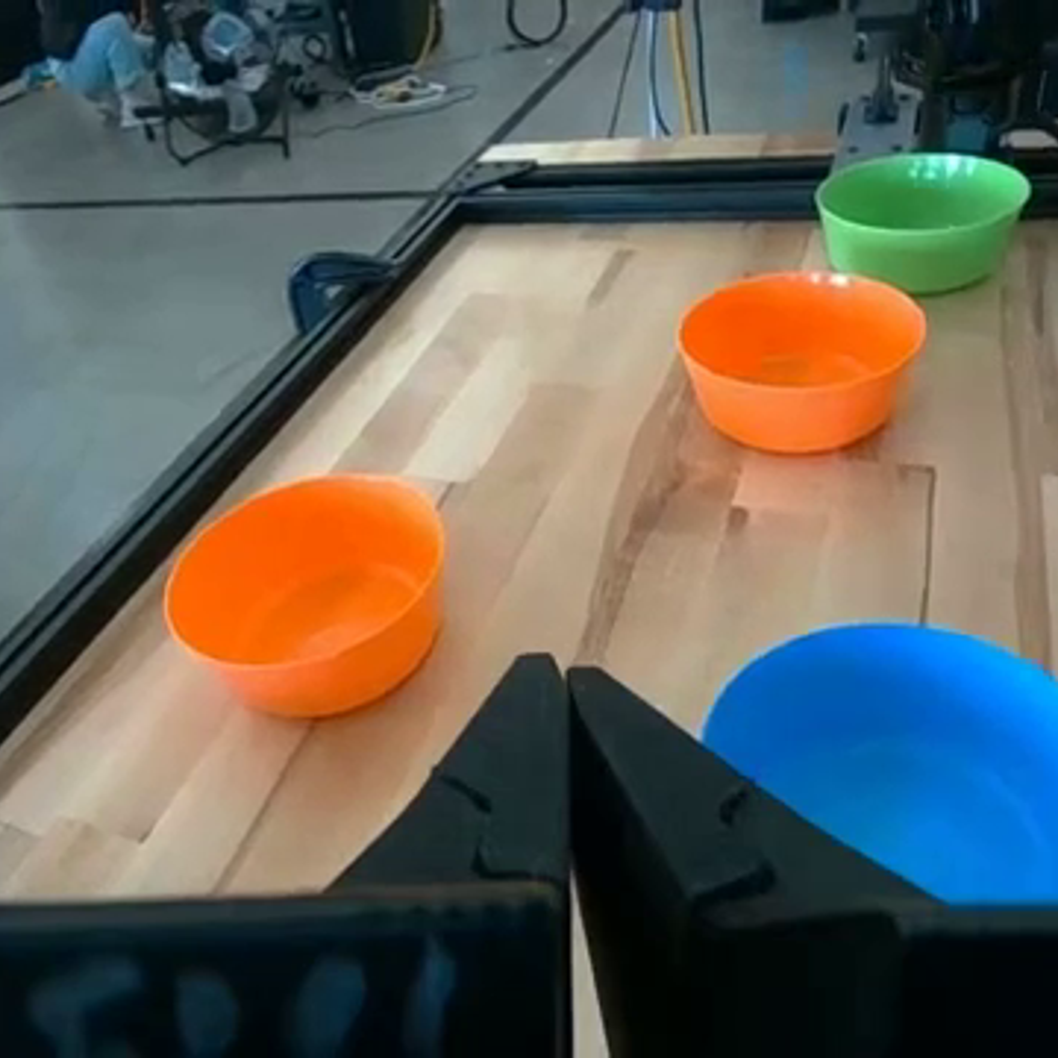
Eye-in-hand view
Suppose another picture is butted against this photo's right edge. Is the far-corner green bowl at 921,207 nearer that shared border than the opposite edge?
yes
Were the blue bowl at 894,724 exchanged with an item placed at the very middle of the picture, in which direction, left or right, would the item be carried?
right
